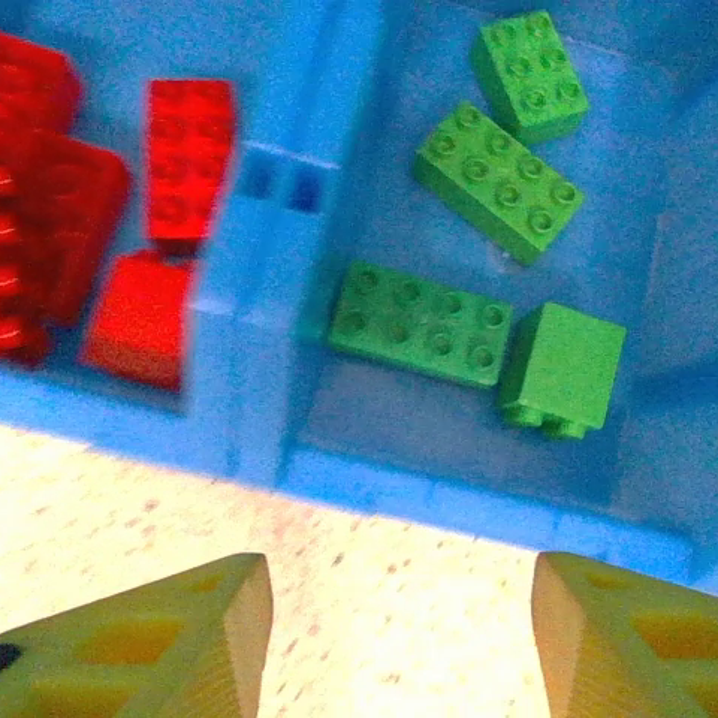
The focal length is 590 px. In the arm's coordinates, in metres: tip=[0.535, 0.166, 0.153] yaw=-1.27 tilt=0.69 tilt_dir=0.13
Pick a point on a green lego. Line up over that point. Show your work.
Green lego: at (525, 74)
Spot straight below the gripper: (352, 532)
Offset right in the image ≈ 0.067 m
Offset up in the image ≈ 0.179 m
Image right, in the arm's axes = (cos(yaw), sin(yaw)) = (cos(-1.27), sin(-1.27)) = (0.296, -0.955)
Image up, in the arm's axes = (-sin(yaw), cos(yaw)) = (0.955, 0.296)
Move = offset right × image right + offset up × image up = 0.067 × (0.296, -0.955) + 0.179 × (0.955, 0.296) = (0.191, -0.011) m
New position = tip + move = (0.535, 0.166) + (0.191, -0.011) = (0.726, 0.155) m
Length of the move = √(0.191² + (-0.011)²) = 0.191 m
Lined up to begin with (within 0.02 m)? 0.191 ≥ 0.02, so no
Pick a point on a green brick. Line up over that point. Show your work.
Green brick: at (395, 317)
Spot straight below the gripper: (352, 532)
Offset right in the image ≈ 0.013 m
Offset up in the image ≈ 0.077 m
Image right, in the arm's axes = (cos(yaw), sin(yaw)) = (cos(-1.27), sin(-1.27)) = (0.296, -0.955)
Image up, in the arm's axes = (-sin(yaw), cos(yaw)) = (0.955, 0.296)
Move = offset right × image right + offset up × image up = 0.013 × (0.296, -0.955) + 0.077 × (0.955, 0.296) = (0.077, 0.010) m
New position = tip + move = (0.535, 0.166) + (0.077, 0.010) = (0.612, 0.176) m
Length of the move = √(0.077² + 0.010²) = 0.078 m
Lined up to begin with (within 0.02 m)? 0.078 ≥ 0.02, so no
